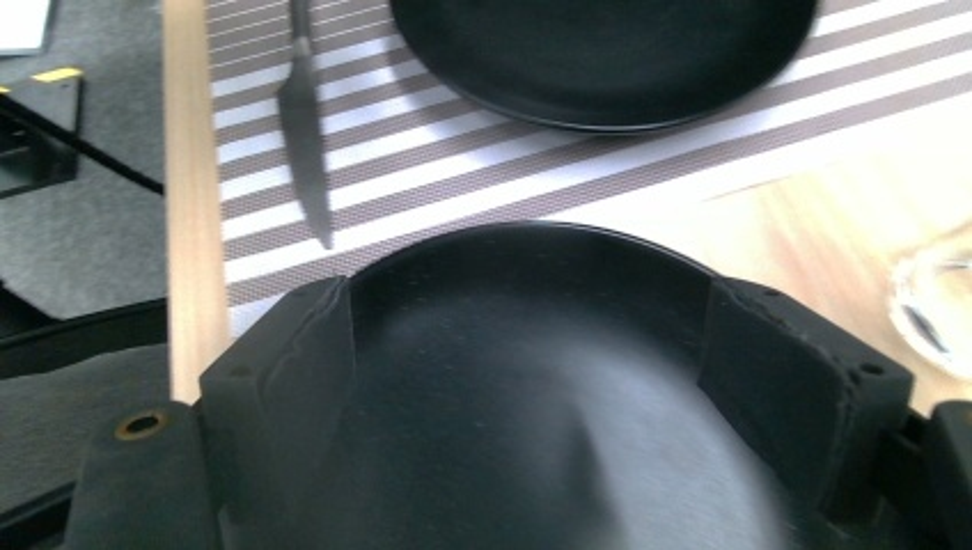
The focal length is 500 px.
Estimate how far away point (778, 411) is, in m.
0.079
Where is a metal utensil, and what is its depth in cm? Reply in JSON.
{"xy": [294, 95], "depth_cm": 25.8}
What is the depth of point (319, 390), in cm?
8.1
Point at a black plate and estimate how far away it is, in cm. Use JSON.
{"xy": [594, 65], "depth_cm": 24.5}
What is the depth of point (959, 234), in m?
0.203
